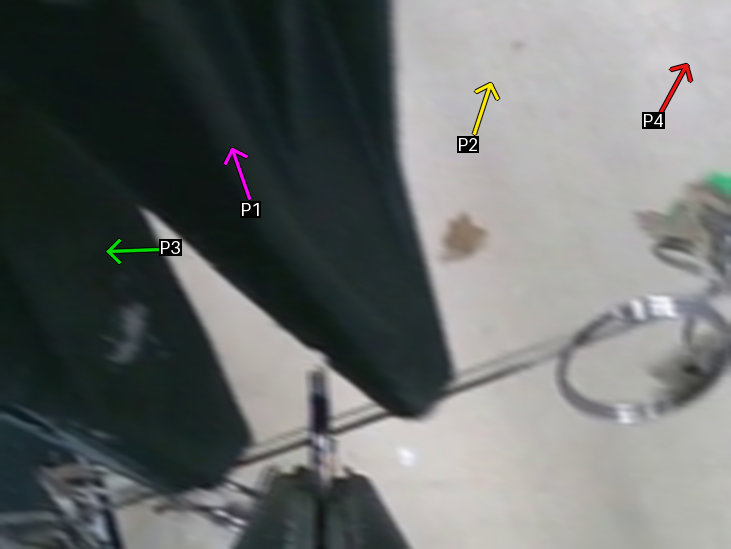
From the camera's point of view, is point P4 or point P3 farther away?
point P4

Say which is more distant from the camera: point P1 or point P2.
point P2

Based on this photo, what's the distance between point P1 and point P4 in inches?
13.2 inches

